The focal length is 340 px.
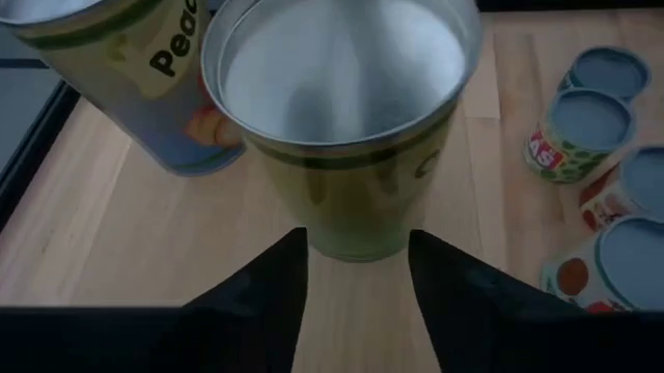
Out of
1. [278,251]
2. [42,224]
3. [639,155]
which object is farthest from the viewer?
[42,224]

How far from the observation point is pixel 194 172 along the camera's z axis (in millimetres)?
181

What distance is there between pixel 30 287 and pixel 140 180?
0.263 m

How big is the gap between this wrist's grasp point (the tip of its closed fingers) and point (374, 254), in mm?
36

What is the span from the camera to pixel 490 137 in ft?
1.118

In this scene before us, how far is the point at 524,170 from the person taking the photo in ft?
1.050

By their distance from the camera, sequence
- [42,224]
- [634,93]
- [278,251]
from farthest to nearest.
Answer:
[42,224] > [634,93] > [278,251]

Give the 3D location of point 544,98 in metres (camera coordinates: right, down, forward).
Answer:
(0.222, -0.096, 0.352)

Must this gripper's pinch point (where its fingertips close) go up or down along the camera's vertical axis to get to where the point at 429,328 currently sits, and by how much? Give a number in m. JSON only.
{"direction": "down", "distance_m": 0.019}

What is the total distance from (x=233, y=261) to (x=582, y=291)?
8.90 inches

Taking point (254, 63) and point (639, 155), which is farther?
point (639, 155)

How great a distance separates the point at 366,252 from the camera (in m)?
0.142

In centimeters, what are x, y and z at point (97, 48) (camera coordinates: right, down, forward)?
(-8.0, -4.8, 11.2)

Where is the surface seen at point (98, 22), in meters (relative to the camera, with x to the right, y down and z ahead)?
(-0.075, -0.053, 0.106)

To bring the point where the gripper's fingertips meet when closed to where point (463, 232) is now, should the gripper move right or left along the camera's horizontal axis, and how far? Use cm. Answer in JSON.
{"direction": "right", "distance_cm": 4.9}

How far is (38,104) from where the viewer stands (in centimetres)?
42.9

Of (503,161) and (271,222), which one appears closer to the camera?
(271,222)

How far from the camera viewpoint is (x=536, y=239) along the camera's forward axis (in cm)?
29.1

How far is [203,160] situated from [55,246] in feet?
0.970

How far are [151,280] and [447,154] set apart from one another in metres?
0.160

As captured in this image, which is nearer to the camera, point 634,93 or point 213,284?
point 213,284

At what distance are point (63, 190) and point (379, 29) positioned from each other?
0.433 metres

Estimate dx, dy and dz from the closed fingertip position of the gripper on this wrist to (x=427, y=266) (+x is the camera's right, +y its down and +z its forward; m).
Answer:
(0.015, 0.002, -0.018)

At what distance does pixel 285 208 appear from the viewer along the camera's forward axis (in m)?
0.170

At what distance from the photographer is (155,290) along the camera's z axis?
0.160 metres

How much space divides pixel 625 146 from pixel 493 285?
0.354 metres

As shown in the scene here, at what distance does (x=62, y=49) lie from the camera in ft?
0.365
